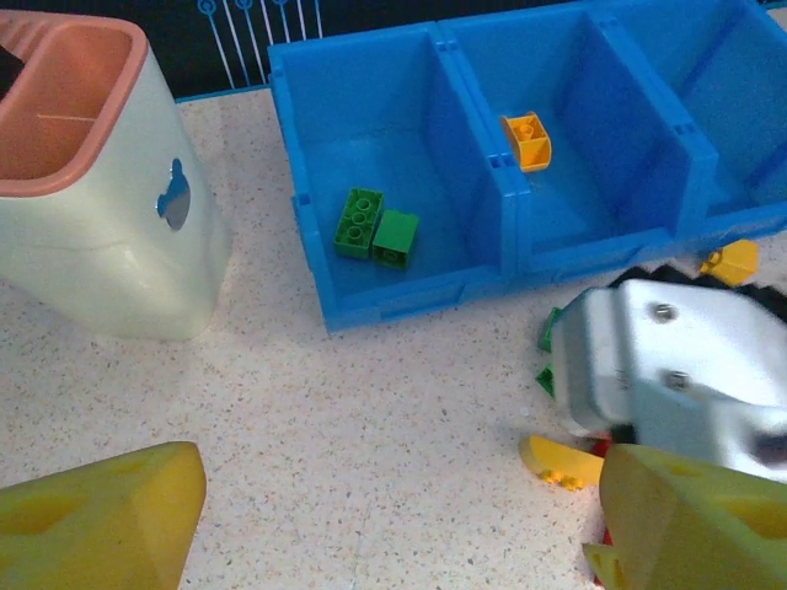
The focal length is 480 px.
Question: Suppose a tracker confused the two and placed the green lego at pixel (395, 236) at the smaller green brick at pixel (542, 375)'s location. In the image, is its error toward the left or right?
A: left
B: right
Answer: B

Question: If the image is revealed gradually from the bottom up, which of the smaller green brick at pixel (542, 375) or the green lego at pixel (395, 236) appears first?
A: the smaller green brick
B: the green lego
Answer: A

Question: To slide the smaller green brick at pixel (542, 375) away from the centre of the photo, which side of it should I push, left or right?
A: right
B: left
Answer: B

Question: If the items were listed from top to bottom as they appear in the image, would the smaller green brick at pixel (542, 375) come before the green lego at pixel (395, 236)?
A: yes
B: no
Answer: B

